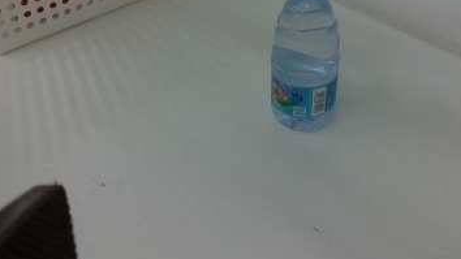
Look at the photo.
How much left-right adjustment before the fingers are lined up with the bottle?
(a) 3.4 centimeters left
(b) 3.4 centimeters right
b
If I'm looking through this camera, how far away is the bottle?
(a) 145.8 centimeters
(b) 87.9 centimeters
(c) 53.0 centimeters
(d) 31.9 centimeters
c
